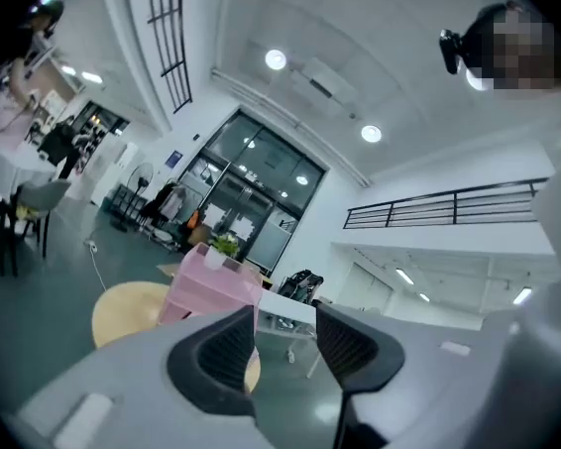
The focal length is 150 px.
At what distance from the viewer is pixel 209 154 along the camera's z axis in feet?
12.336

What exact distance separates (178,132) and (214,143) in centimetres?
103.0

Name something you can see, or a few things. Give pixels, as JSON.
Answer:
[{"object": "organizer", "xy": [211, 283]}]

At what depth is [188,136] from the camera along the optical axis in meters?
3.340

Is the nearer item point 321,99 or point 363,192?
point 321,99

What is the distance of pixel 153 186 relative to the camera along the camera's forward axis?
3.002 meters

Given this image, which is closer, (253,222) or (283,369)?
(283,369)

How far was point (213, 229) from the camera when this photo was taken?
3708 mm

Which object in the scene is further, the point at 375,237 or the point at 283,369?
the point at 375,237

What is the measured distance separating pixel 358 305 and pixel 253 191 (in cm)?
536.7

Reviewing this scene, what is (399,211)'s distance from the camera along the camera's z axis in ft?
9.743

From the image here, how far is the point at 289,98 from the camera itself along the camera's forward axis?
3566 mm

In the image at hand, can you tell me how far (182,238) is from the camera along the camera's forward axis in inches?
129.44

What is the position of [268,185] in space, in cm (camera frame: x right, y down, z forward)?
(-36.0, -112.6, 429.3)

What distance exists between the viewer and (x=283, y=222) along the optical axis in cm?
440.5

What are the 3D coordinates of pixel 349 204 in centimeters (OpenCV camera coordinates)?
(230.5, -68.8, 474.7)

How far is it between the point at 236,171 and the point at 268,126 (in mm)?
1875

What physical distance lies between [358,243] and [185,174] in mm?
4848
